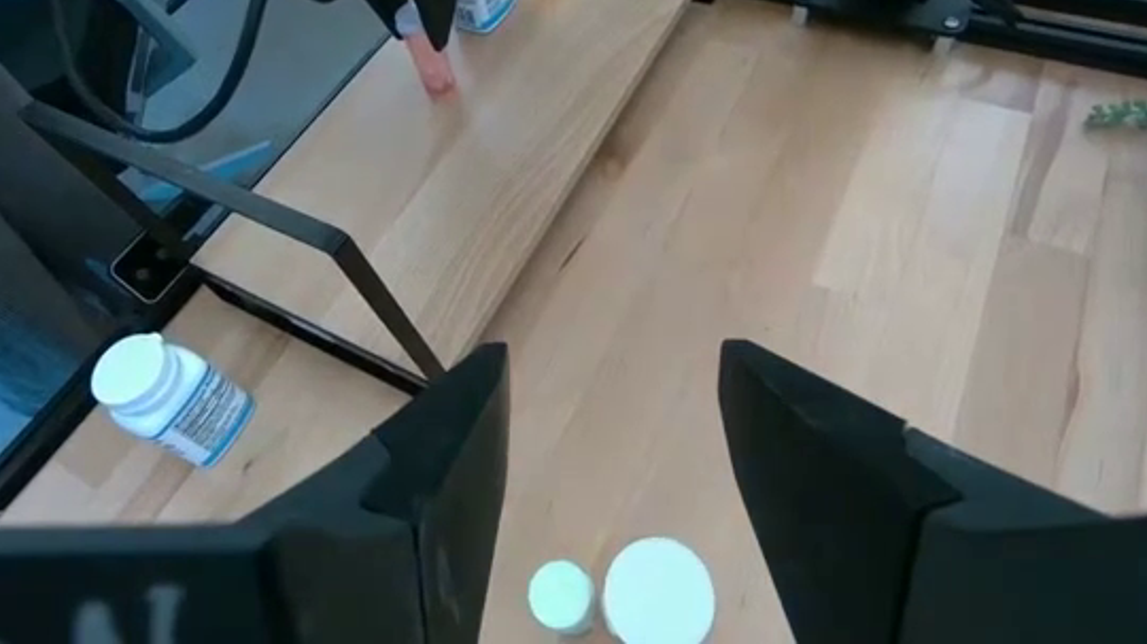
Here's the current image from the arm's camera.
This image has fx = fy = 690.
- The small bottle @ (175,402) stays put; if you carried the white round bottle cap @ (657,583) there, would you move it right or left across the image?
- left
- Does the small bottle span less than 2 centimeters in width? (Y/N)
- N
- To put the white round bottle cap @ (657,583) at the small bottle, which way in the frame must it move? Answer with up or down.
- up
